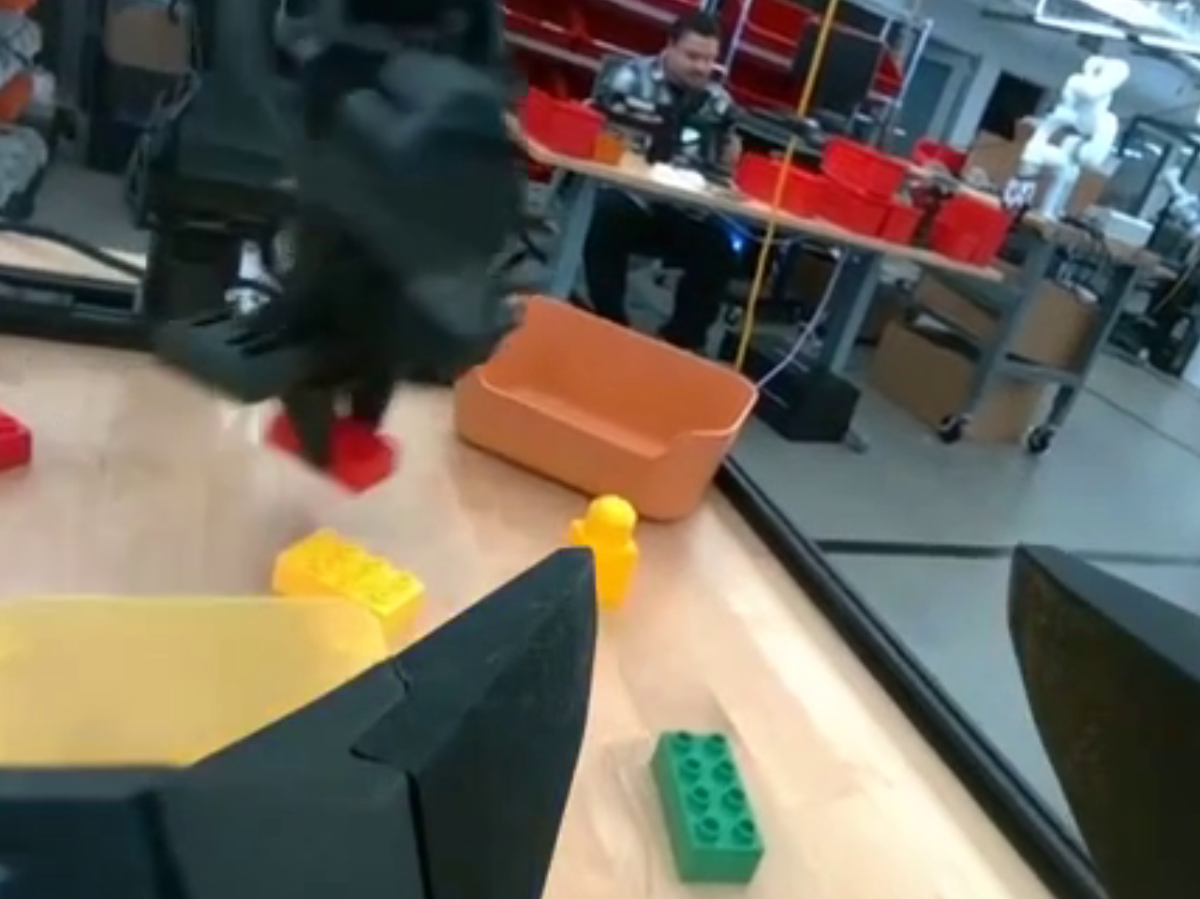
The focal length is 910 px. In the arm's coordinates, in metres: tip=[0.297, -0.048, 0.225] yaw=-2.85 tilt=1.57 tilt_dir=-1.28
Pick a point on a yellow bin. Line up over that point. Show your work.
Yellow bin: pixel (85, 678)
Going straight down, the gripper lands: below the picture
Gap right in the picture ≈ -0.172 m
Gap up in the picture ≈ 0.159 m
Picture right, in the arm's axes = (cos(yaw), sin(yaw)) = (cos(-2.85), sin(-2.85)) = (-0.958, -0.287)
Picture up, in the arm's axes = (-sin(yaw), cos(yaw)) = (0.287, -0.958)
Move = gap right × picture right + gap up × picture up = -0.172 × (-0.958, -0.287) + 0.159 × (0.287, -0.958) = (0.210, -0.103) m
Goal = tip + move = (0.297, -0.048) + (0.210, -0.103) = (0.507, -0.151) m
Length of the move = √(0.210² + (-0.103)²) = 0.234 m
Lined up already (within 0.02 m)? 0.234 ≥ 0.02, so no
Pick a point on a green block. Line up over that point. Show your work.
Green block: pixel (712, 824)
Going straight down, the gripper lands: below the picture
Gap right in the picture ≈ 0.056 m
Gap up in the picture ≈ 0.185 m
Picture right, in the arm's axes = (cos(yaw), sin(yaw)) = (cos(-2.85), sin(-2.85)) = (-0.958, -0.287)
Picture up, in the arm's axes = (-sin(yaw), cos(yaw)) = (0.287, -0.958)
Move = gap right × picture right + gap up × picture up = 0.056 × (-0.958, -0.287) + 0.185 × (0.287, -0.958) = (-0.001, -0.193) m
Goal = tip + move = (0.297, -0.048) + (-0.001, -0.193) = (0.296, -0.241) m
Length of the move = √((-0.001)² + (-0.193)²) = 0.193 m
Lined up already (within 0.02 m)? 0.193 ≥ 0.02, so no
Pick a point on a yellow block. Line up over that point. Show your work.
Yellow block: pixel (330, 566)
Going straight down, the gripper lands: below the picture
Gap right in the picture ≈ -0.133 m
Gap up in the picture ≈ 0.274 m
Picture right, in the arm's axes = (cos(yaw), sin(yaw)) = (cos(-2.85), sin(-2.85)) = (-0.958, -0.287)
Picture up, in the arm's axes = (-sin(yaw), cos(yaw)) = (0.287, -0.958)
Move = gap right × picture right + gap up × picture up = -0.133 × (-0.958, -0.287) + 0.274 × (0.287, -0.958) = (0.206, -0.224) m
Goal = tip + move = (0.297, -0.048) + (0.206, -0.224) = (0.503, -0.272) m
Length of the move = √(0.206² + (-0.224)²) = 0.304 m
Lined up already (within 0.02 m)? 0.304 ≥ 0.02, so no
